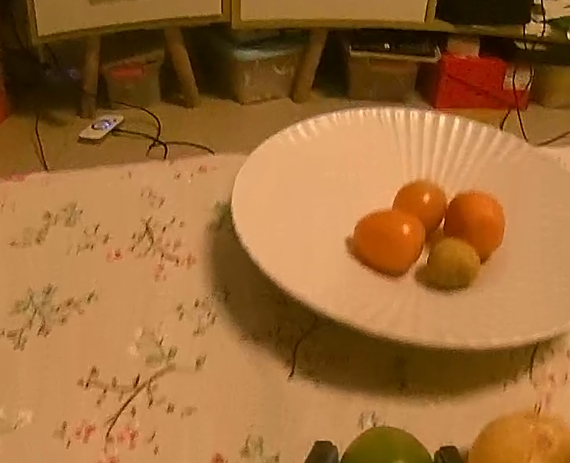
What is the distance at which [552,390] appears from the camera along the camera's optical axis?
256 mm

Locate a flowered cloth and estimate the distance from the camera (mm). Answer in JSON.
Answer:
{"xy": [73, 328], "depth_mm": 283}

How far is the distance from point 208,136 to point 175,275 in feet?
2.723

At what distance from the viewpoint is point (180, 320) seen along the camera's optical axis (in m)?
0.289

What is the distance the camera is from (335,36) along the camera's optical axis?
3.883 ft

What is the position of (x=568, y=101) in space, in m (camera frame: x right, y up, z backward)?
(0.657, 0.331, -1.259)

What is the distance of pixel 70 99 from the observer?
1.209m

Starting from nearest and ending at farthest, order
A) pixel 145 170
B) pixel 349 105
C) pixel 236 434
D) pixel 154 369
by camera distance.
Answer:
1. pixel 236 434
2. pixel 154 369
3. pixel 145 170
4. pixel 349 105

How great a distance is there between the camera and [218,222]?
0.353 meters

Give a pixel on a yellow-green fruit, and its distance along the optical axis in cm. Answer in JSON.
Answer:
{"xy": [450, 263], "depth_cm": 29.3}

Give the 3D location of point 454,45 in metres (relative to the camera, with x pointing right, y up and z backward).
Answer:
(0.343, 0.405, -1.163)

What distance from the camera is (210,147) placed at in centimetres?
108.4

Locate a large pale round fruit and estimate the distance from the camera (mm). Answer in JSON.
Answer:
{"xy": [531, 457], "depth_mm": 185}

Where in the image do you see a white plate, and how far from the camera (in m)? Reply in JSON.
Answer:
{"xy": [560, 273], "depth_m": 0.286}

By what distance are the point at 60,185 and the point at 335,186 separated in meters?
0.194

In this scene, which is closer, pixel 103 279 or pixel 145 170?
pixel 103 279

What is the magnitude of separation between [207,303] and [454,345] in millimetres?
132

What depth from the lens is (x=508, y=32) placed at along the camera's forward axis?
43.58 inches

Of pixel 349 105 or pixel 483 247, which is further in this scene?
pixel 349 105

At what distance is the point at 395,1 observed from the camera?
107.4 cm

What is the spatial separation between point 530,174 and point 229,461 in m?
0.256
